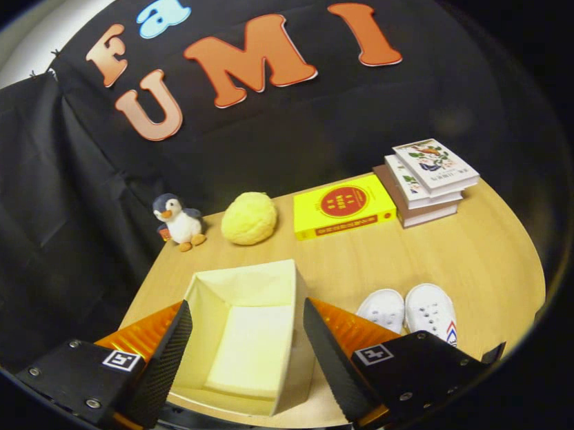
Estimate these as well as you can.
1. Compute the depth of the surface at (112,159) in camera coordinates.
Roughly 0.874 m from the viewpoint.
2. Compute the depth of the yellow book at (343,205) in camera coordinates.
Roughly 0.600 m from the viewpoint.
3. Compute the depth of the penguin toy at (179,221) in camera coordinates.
Roughly 0.697 m from the viewpoint.
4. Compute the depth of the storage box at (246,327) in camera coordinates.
Roughly 0.411 m from the viewpoint.
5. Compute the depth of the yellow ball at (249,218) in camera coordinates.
Roughly 0.598 m from the viewpoint.
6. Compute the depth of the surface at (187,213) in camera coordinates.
Roughly 0.715 m from the viewpoint.
